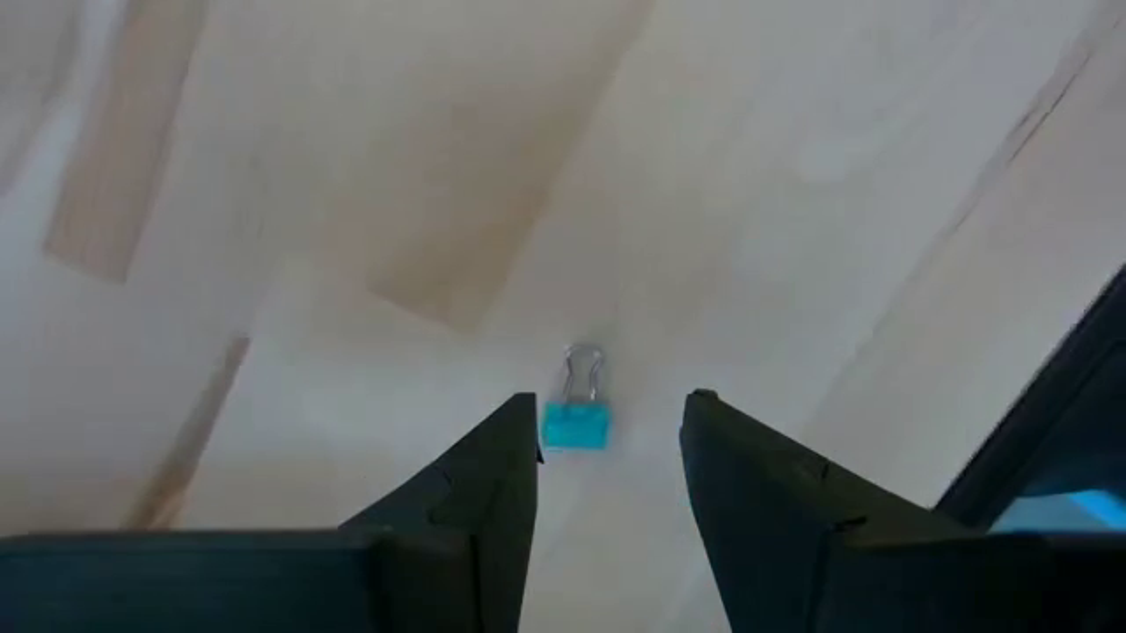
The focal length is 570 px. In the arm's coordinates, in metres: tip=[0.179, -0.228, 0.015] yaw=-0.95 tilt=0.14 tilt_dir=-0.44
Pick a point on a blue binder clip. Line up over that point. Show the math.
Blue binder clip: pixel (576, 422)
Going straight down, the gripper lands at: (593, 365)
Gap right in the image ~ -0.005 m
Gap up in the image ~ -0.014 m
Image right, in the arm's axes = (cos(yaw), sin(yaw)) = (cos(-0.95), sin(-0.95)) = (0.582, -0.813)
Image up, in the arm's axes = (-sin(yaw), cos(yaw)) = (0.813, 0.582)
Move = gap right * image right + gap up * image up = -0.005 * (0.582, -0.813) + (-0.014) * (0.813, 0.582) = (-0.014, -0.004) m
Target = tip + move = (0.179, -0.228) + (-0.014, -0.004) = (0.165, -0.232) m
Length of the move = sqrt((-0.014)**2 + (-0.004)**2) = 0.015 m
Lined up before moving (within 0.02 m)? 0.015 < 0.02, so yes
